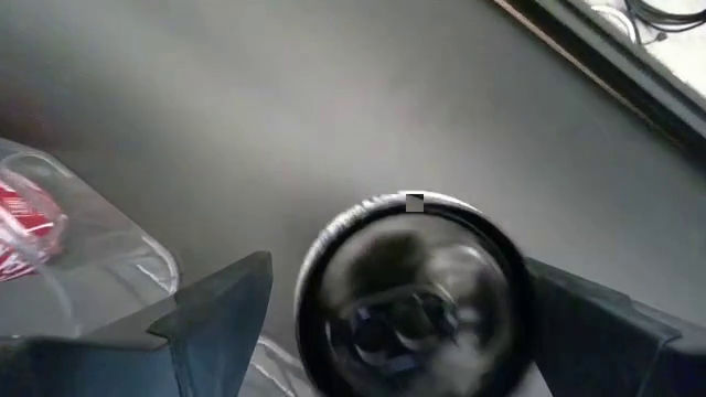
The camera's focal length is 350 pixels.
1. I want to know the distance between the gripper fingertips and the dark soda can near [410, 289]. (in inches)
around 1.4 inches
